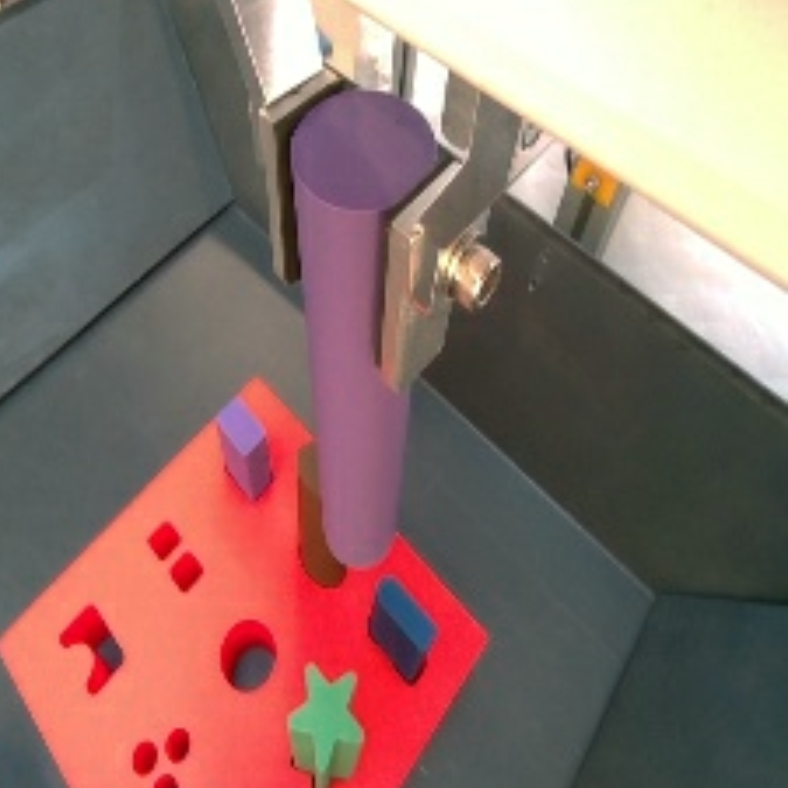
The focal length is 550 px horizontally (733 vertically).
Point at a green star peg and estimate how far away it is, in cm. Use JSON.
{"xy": [327, 737], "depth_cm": 24.1}
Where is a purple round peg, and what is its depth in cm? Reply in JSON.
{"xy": [355, 155], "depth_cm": 12.1}
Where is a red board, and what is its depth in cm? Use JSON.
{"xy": [166, 758], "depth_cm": 32.7}
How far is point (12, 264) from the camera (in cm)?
48.7
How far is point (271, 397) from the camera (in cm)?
43.8
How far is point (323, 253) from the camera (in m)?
0.124
